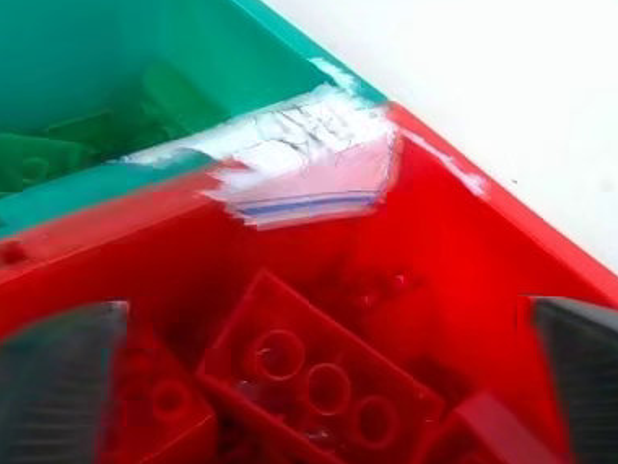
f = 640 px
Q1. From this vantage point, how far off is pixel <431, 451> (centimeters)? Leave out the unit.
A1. 16.8

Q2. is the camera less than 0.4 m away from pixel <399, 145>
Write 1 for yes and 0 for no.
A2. 1

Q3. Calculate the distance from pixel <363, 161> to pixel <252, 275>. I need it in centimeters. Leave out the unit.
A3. 4.6

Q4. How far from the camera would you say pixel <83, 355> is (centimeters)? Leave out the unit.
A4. 8.4

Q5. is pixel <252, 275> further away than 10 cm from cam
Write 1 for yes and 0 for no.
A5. 1

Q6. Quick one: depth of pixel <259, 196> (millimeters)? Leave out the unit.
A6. 168

